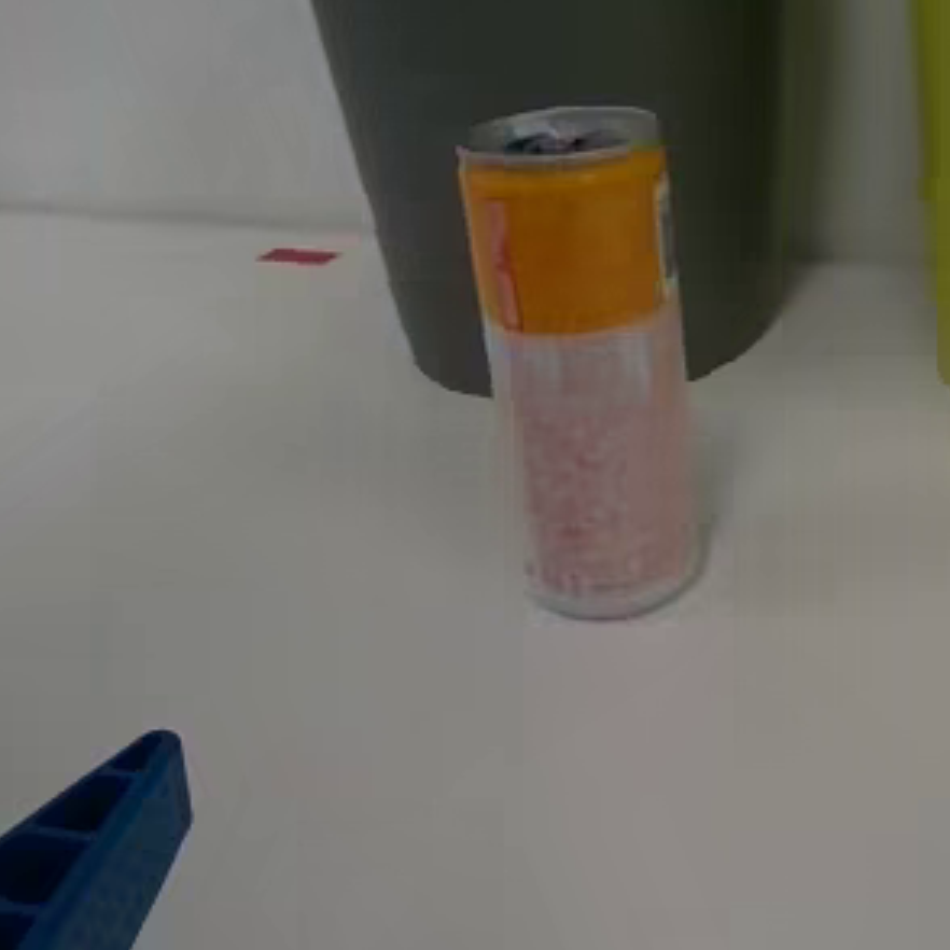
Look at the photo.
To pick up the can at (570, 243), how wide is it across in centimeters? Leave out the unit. 5.1
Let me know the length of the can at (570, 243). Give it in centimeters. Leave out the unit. 13.8
